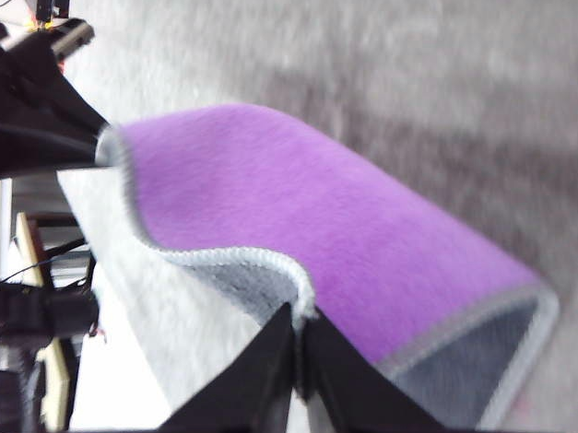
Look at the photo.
Prompt: If you stretched a string from pixel (348, 28) straight to pixel (184, 325), how long would it be?
Response: Approx. 29.1 cm.

Prompt: Of pixel (513, 85) and pixel (349, 132), is the latter farther from the camera?
Response: Yep.

Prompt: Tell me the distance between pixel (493, 99) and pixel (349, 132).
Response: Approx. 7.8 cm.

Prompt: Which is closer: pixel (266, 392), pixel (348, 28)?
Response: Pixel (266, 392).

